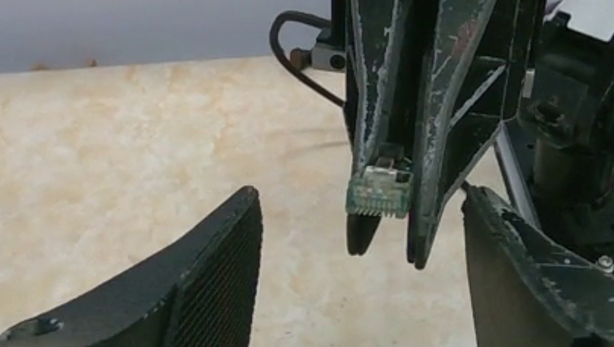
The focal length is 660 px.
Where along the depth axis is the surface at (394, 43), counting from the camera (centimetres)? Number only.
17.5
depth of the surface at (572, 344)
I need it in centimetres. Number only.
7.0
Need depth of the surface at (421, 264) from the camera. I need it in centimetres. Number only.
16.8
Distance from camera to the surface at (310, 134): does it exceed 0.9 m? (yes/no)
no
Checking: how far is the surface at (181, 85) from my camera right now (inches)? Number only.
27.9
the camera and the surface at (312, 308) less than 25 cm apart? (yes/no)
no
